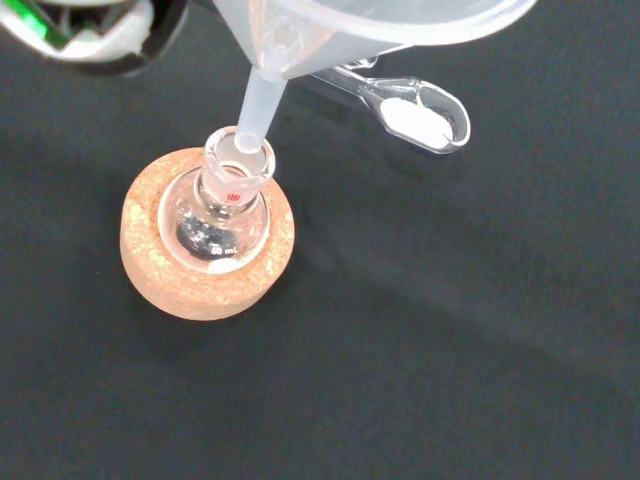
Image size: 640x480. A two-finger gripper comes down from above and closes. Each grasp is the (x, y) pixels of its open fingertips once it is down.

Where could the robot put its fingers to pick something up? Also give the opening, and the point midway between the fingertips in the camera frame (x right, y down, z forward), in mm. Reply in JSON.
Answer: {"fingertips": [[147, 138], [316, 199]], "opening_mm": 68, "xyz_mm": [-34, -28, 236]}

